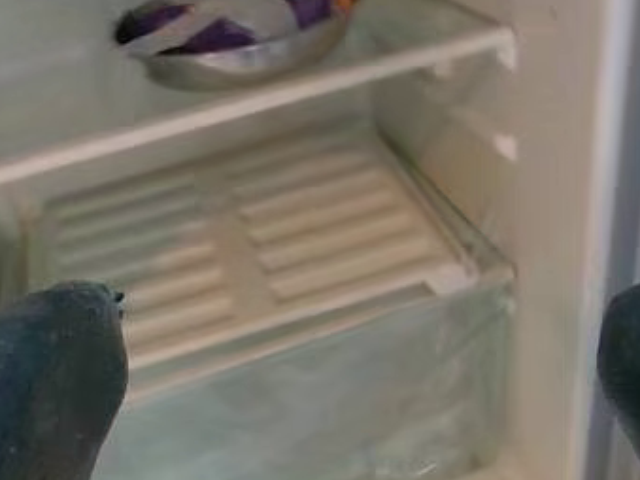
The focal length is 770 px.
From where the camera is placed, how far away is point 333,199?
25.14 inches

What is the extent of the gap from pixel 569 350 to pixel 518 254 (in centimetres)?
7.6

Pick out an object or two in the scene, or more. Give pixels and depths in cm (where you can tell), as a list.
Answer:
- metal bowl (248, 63): 44.2 cm
- clear crisper drawer (278, 392)

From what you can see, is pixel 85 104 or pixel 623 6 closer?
pixel 623 6

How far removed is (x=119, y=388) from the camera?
0.335 feet

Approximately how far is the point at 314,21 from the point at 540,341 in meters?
0.273

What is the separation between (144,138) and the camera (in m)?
0.428

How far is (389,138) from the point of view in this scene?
0.720m

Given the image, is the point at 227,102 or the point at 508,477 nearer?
the point at 227,102

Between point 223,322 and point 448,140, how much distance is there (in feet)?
0.725

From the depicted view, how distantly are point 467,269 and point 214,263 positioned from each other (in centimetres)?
18.9

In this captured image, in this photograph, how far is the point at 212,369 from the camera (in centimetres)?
52.4

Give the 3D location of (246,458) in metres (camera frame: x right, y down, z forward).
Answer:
(-0.057, 0.168, 0.589)

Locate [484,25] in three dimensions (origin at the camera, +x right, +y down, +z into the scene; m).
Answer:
(0.101, -0.131, 0.482)

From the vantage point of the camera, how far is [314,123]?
75.1 cm

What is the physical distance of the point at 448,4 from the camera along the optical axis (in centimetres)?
52.0

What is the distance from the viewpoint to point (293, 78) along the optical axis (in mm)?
452

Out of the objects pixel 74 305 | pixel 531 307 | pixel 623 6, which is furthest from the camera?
pixel 531 307
